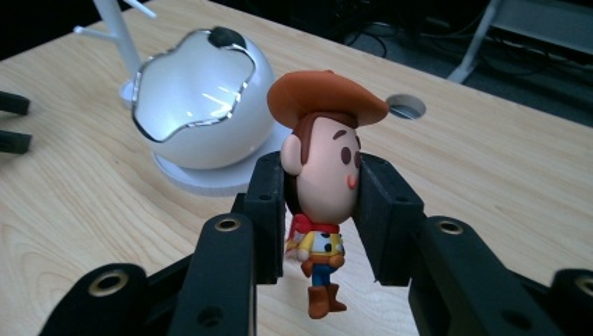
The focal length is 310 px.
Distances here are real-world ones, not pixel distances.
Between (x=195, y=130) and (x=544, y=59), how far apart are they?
77.97 inches

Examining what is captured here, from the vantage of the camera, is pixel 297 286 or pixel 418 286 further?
pixel 297 286

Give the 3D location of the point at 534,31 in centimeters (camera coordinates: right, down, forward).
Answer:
(97.9, -55.8, 123.7)

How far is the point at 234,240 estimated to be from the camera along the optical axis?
0.06 meters

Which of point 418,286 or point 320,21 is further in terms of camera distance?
point 320,21

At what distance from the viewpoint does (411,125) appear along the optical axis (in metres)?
0.35

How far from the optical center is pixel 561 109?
4.381ft

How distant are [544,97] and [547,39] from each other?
0.28m

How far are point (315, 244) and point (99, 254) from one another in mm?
251

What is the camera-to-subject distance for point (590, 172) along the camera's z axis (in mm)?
304

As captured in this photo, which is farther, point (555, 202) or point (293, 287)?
point (555, 202)

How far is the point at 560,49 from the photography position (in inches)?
60.12

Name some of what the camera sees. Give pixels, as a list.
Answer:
- glossy white dome (199, 114)

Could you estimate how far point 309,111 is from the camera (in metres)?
0.10

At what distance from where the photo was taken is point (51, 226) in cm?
27.8

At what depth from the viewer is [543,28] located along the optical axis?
3.988 feet

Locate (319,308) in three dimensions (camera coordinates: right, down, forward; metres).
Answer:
(0.006, 0.038, 0.083)

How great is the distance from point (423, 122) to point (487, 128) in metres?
0.07
